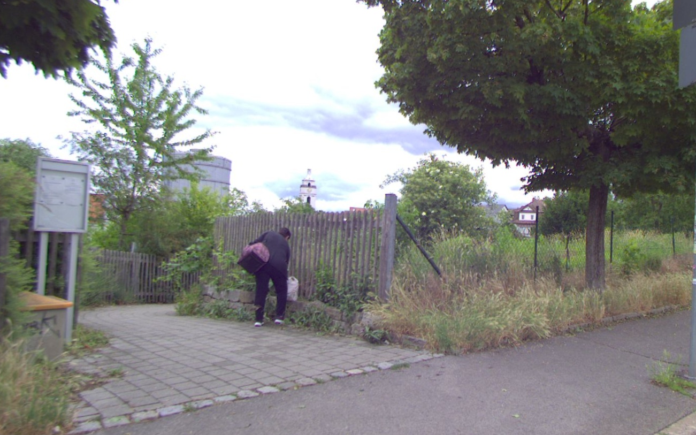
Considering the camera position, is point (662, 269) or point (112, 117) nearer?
point (662, 269)

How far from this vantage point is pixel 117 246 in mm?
15237

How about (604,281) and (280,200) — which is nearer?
(604,281)

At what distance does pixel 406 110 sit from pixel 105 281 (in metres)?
8.36

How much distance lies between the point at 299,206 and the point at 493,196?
8165 mm

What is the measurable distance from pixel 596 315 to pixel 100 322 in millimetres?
7702

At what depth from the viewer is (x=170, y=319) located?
9501 mm

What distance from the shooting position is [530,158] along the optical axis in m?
9.77

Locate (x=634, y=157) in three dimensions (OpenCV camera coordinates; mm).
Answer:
(4594, -924, 8186)

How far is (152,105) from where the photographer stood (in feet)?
54.9

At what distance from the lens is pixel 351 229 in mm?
7217

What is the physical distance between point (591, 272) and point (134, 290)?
10.8 meters

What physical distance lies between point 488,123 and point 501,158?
2332mm

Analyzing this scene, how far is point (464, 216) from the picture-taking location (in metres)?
20.7

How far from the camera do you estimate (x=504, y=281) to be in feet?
26.1

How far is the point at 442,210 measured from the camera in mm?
20948

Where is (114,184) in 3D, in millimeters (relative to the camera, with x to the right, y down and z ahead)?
(-5743, -769, 13700)

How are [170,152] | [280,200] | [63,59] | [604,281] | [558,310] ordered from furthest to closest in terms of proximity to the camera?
1. [280,200]
2. [170,152]
3. [604,281]
4. [558,310]
5. [63,59]

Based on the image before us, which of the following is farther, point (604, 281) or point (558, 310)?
point (604, 281)

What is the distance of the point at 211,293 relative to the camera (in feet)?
33.3

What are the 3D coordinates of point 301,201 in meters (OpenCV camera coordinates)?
(-1.94, -0.64, 23.33)

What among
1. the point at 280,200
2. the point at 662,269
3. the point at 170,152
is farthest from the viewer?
the point at 280,200

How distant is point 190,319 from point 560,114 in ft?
22.4
